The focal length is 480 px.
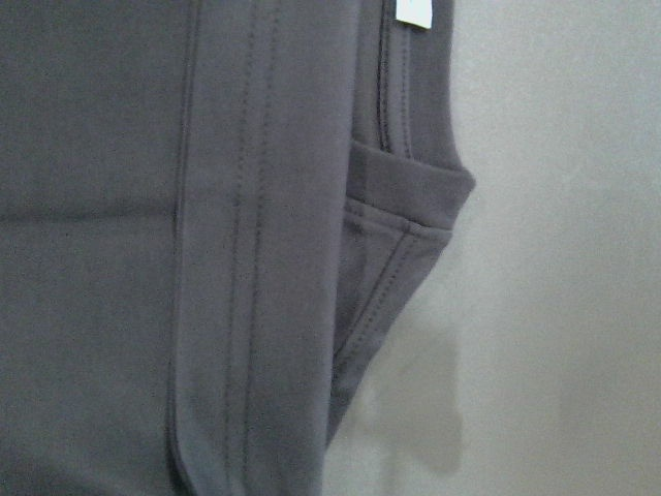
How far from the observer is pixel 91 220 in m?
0.128

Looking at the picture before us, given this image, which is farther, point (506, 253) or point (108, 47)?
point (506, 253)

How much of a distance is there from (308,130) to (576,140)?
95 millimetres

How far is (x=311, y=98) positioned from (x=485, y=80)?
0.059 m

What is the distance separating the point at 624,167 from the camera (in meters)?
0.171

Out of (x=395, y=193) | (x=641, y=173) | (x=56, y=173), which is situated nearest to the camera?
(x=56, y=173)

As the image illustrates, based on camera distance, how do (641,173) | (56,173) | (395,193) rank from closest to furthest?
1. (56,173)
2. (395,193)
3. (641,173)

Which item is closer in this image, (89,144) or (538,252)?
(89,144)

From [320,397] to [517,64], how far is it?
0.124 meters

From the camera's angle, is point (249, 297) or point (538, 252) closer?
point (249, 297)

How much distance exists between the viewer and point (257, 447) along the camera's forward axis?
14.2 centimetres

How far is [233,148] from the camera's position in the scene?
0.135 metres

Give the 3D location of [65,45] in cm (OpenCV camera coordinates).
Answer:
(-6.9, -5.2, 12.3)

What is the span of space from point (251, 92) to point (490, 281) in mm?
97

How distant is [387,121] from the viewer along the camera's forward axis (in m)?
0.147

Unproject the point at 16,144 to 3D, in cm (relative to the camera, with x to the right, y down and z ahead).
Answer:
(-8.1, -2.6, 12.2)

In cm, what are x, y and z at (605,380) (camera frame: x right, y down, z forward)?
(10.1, 5.0, 17.6)

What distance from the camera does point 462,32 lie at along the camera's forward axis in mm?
151

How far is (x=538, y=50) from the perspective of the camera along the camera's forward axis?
6.24 inches

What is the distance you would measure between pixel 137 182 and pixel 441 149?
0.091 meters

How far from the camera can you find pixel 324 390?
0.470 ft

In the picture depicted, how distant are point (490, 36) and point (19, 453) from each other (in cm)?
18.4

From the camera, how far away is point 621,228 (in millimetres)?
173
